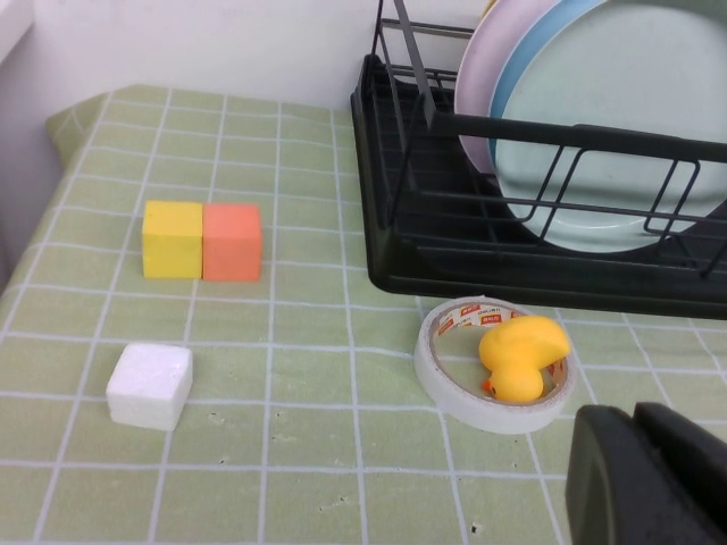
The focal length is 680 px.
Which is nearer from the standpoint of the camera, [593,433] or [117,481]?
[593,433]

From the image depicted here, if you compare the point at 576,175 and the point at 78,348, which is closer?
the point at 78,348

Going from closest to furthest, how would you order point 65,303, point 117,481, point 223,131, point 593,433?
point 593,433 → point 117,481 → point 65,303 → point 223,131

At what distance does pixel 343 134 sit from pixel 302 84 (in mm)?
104

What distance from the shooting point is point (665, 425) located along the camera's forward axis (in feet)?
0.332

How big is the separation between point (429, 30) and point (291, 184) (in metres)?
0.260

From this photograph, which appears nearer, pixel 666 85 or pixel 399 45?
pixel 666 85

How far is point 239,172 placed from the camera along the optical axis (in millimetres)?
572

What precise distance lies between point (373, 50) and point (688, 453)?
66.1 cm

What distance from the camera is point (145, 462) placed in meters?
0.345

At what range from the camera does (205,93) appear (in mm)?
668

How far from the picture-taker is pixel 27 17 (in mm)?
645

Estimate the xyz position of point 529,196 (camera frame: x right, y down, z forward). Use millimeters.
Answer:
(126, -63, 509)

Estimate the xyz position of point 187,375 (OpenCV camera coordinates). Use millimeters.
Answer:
(-93, 50, 370)

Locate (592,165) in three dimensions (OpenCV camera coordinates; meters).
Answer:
(0.169, -0.085, 0.502)

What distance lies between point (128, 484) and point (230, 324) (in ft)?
0.402

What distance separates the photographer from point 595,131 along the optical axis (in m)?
0.404

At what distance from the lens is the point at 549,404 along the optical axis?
0.396 meters

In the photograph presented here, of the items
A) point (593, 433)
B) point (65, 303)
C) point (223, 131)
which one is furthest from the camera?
point (223, 131)

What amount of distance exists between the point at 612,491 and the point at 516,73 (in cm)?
42.3

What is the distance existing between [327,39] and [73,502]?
0.517m

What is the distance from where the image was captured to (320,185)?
1.884 ft

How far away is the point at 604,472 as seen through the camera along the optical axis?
92 millimetres
